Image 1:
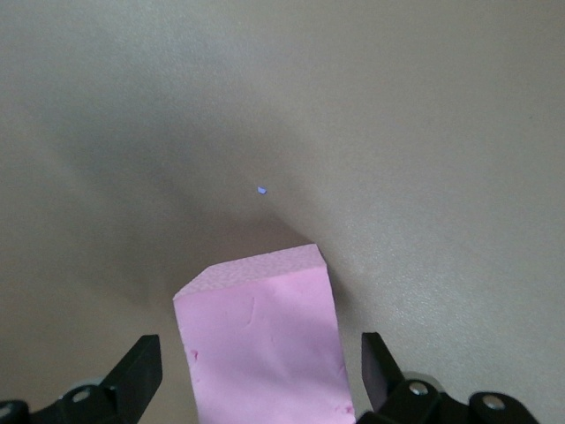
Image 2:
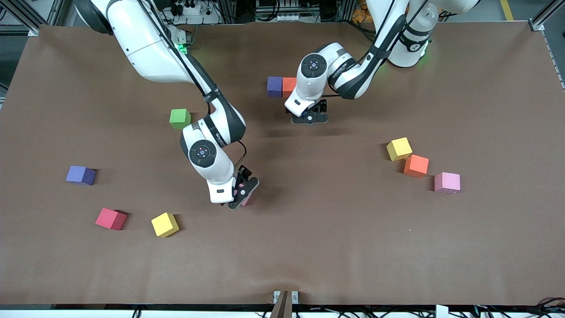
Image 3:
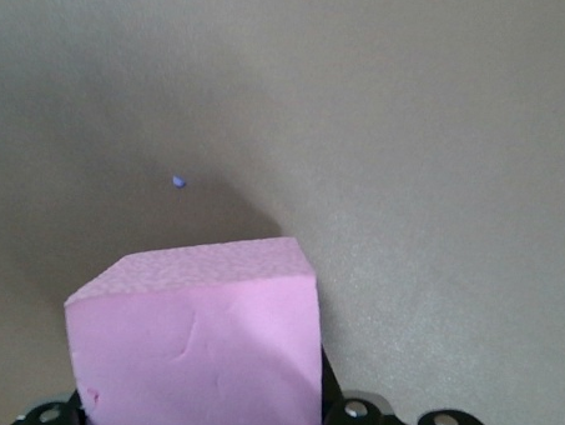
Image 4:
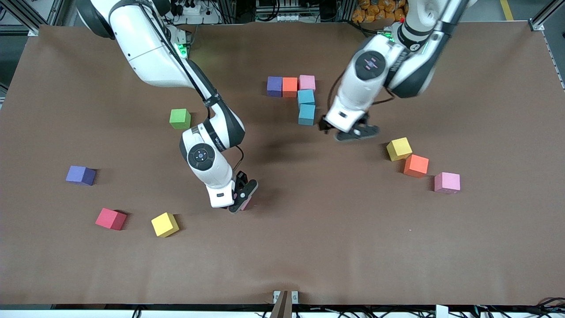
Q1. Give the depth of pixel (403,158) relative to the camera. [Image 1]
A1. From where the picture was taken, pixel (403,158) is about 18.4 centimeters away.

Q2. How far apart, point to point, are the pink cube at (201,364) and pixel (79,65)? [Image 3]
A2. The straight-line distance between the pink cube at (201,364) and pixel (79,65) is 12.6 centimeters.

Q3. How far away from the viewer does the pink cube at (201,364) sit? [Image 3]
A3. The distance from the camera to the pink cube at (201,364) is 11.6 centimeters.

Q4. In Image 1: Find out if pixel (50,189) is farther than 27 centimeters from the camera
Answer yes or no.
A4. No.

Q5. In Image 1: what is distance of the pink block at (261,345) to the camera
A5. The pink block at (261,345) has a depth from the camera of 12.8 centimeters.

